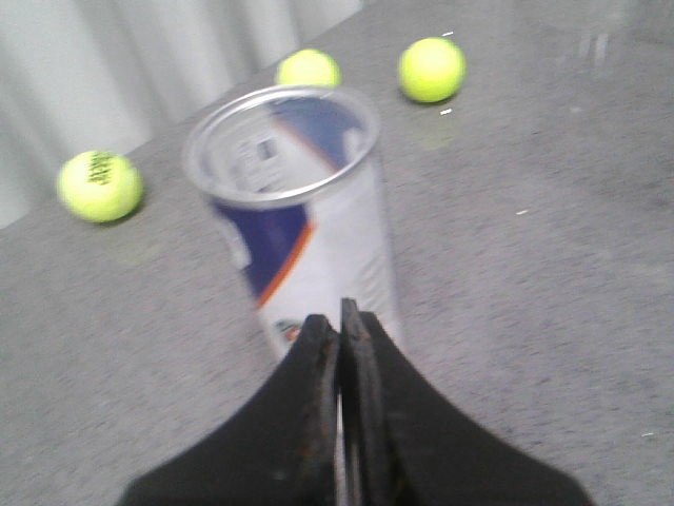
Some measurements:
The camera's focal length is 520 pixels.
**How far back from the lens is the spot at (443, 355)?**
0.350 m

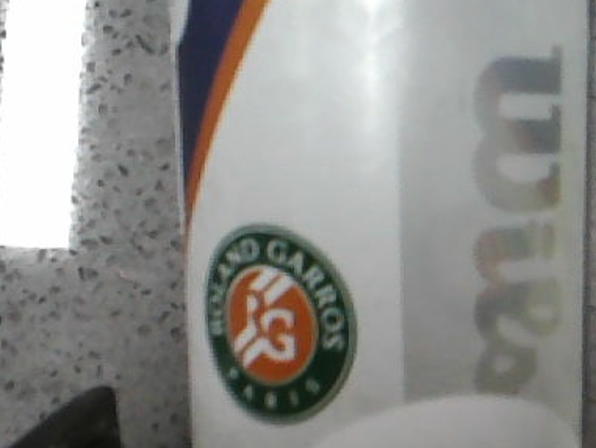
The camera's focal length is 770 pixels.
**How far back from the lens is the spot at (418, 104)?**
0.106 m

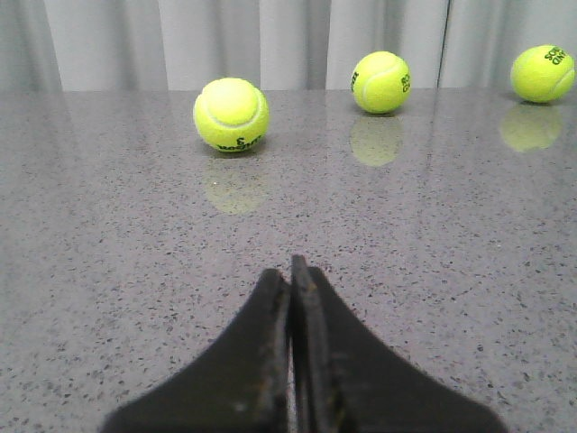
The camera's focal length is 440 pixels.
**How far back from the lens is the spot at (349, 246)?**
0.262 m

